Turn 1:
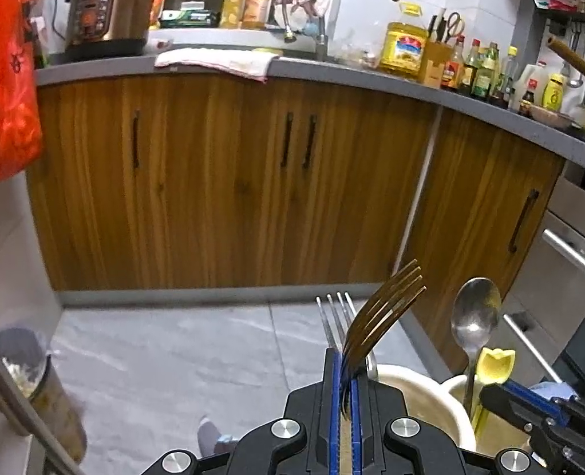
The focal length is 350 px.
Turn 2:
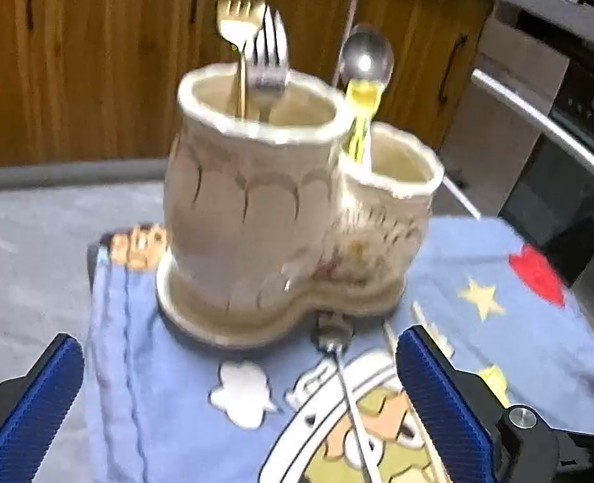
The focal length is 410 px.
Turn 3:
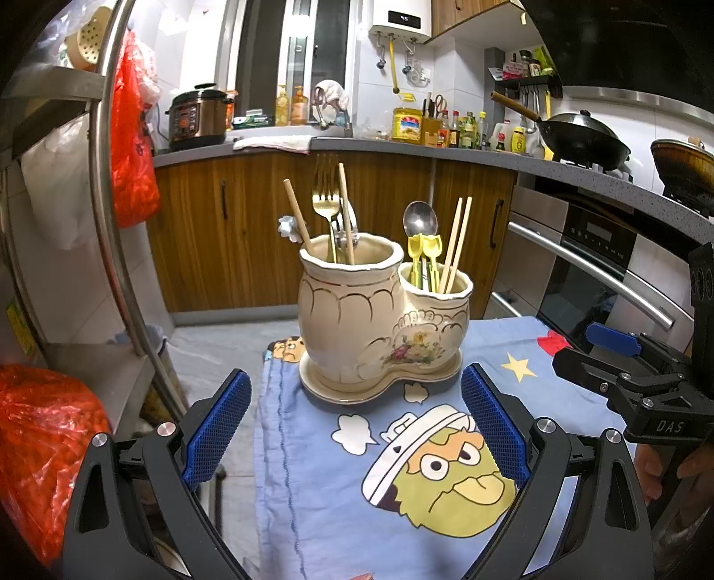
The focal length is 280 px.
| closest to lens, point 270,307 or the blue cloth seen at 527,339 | the blue cloth seen at 527,339 |
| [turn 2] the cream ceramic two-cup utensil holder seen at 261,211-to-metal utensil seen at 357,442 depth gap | 0.046 meters |
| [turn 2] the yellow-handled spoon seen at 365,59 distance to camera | 0.254 meters |
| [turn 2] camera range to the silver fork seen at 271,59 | 0.209 meters |
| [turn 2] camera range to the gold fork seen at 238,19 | 0.202 meters |
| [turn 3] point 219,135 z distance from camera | 0.914 meters |
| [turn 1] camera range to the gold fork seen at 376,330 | 0.111 meters |
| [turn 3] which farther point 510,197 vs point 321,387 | point 510,197 |
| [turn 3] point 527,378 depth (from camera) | 0.294 meters |
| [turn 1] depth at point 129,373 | 0.881 meters |
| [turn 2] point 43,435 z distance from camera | 0.075 meters |
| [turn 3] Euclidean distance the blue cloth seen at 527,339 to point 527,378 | 0.085 meters |
